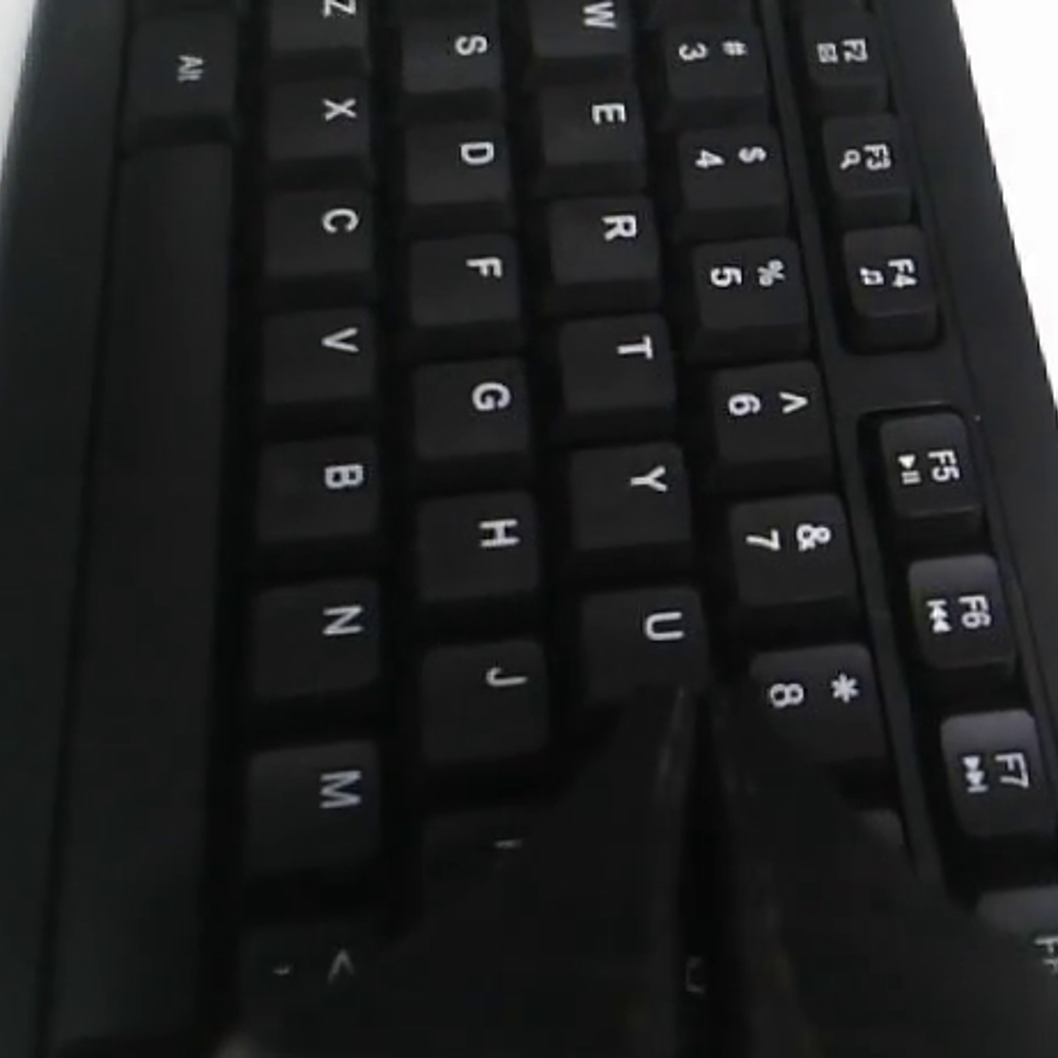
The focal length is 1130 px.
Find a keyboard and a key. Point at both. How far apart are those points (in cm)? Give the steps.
Keyboard: pixel (469, 372), depth ≈ 14.6 cm
Key: pixel (485, 689), depth ≈ 13.0 cm
Offset across the image ≈ 3.9 cm
Depth offset = 14.6 - 13.0 = 1.6 cm
Distance = sqrt(offset across the image^2 + depth offset^2) = sqrt(3.9^2 + 1.6^2) = 4.2 cm
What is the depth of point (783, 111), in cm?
16.4
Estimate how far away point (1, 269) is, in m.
0.16
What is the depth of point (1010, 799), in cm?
12.7
